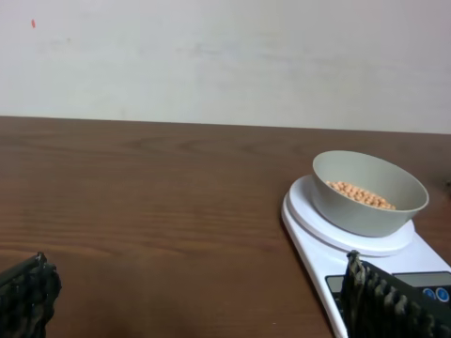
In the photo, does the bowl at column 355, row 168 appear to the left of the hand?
nope
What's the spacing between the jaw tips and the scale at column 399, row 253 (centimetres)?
31.3 centimetres
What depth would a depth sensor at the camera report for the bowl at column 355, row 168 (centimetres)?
38.5 centimetres
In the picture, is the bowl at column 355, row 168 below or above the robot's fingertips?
above
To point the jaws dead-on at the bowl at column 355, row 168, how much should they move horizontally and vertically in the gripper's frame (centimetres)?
19.3 centimetres right, then 9.6 centimetres down
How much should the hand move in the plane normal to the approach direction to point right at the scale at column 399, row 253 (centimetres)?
20.9 centimetres right, then 14.9 centimetres down
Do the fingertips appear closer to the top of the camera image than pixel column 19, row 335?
yep
